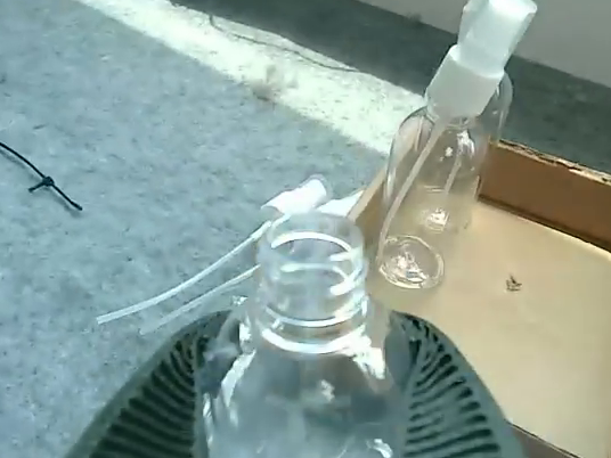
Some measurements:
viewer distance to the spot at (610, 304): 261 millimeters.
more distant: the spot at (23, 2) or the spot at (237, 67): The spot at (23, 2).
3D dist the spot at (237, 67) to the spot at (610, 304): 306 millimeters.
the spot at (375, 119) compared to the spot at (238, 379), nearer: The spot at (238, 379).
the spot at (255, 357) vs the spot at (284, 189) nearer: The spot at (255, 357).
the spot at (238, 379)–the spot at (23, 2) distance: 496 millimeters.
